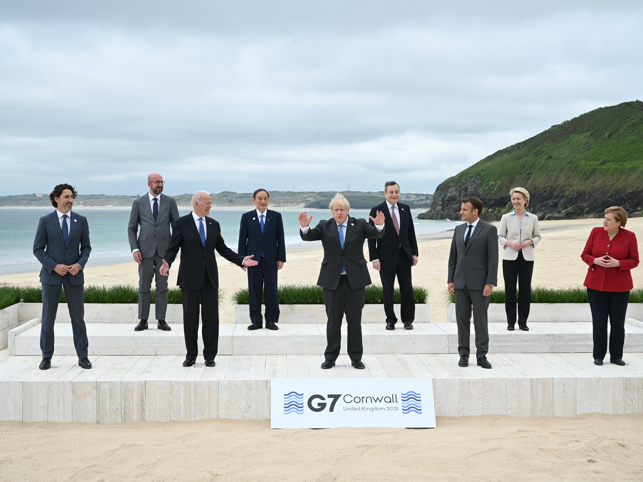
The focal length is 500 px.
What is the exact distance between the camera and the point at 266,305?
6.14 metres

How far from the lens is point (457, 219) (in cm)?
6918

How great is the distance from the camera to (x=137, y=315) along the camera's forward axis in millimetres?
6425

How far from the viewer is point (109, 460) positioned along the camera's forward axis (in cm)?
361

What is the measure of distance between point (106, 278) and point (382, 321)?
1187 centimetres

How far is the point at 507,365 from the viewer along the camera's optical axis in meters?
5.05

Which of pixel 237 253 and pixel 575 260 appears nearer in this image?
pixel 237 253

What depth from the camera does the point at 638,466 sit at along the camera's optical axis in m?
3.50

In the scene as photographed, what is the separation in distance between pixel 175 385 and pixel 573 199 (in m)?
56.8

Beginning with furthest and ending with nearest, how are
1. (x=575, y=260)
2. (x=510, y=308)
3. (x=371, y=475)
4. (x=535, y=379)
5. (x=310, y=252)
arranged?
(x=310, y=252) > (x=575, y=260) > (x=510, y=308) > (x=535, y=379) > (x=371, y=475)

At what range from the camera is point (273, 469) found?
3474 millimetres

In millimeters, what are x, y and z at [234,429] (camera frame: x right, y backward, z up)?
(-724, -4196, -1565)

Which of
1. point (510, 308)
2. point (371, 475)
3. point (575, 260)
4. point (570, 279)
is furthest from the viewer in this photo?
point (575, 260)

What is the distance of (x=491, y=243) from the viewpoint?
4989 millimetres

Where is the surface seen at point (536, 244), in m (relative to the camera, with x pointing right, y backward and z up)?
(2.53, -5.87, -0.04)

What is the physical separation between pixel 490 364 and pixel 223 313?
15.5 feet

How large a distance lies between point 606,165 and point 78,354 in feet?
199

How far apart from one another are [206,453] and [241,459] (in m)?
0.29

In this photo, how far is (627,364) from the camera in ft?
16.6

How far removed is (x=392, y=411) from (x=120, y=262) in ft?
70.3

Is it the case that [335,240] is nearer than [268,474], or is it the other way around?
[268,474]

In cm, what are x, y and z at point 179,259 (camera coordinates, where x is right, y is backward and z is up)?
(-188, -671, -24)

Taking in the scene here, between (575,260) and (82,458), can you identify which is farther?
(575,260)
